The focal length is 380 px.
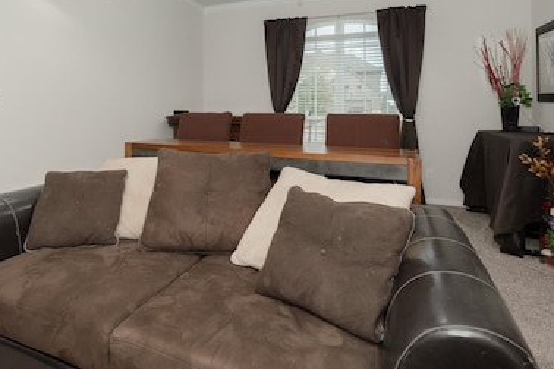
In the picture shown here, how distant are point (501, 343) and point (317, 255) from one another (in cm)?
57

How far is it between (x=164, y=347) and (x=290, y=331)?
39 cm

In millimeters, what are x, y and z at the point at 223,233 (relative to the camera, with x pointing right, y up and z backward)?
(-265, -221, -1778)

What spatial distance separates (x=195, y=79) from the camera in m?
5.17

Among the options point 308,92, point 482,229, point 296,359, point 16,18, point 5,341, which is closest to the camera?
point 296,359

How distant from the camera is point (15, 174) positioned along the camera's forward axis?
2622 mm

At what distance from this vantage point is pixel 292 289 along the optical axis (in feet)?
4.51

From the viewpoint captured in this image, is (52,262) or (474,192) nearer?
(52,262)

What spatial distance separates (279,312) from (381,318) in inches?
12.5

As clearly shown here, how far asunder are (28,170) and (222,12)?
3.61 meters

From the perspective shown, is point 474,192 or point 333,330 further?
point 474,192

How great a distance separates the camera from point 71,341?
1249 mm

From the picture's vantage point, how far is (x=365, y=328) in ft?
4.13

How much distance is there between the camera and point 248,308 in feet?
4.44

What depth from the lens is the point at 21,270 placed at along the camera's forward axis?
1.50m

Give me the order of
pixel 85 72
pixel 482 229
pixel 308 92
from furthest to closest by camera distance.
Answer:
1. pixel 308 92
2. pixel 482 229
3. pixel 85 72

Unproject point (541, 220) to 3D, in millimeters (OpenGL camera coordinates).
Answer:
(1964, -236, -3319)

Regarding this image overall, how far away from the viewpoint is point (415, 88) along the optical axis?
15.1 feet

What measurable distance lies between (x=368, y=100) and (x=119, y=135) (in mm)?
3046

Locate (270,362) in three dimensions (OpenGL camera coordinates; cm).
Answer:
(-3, -48, -110)

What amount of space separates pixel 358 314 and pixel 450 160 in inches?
155

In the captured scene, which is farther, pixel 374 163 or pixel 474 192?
pixel 474 192

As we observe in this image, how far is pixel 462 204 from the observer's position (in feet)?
15.7
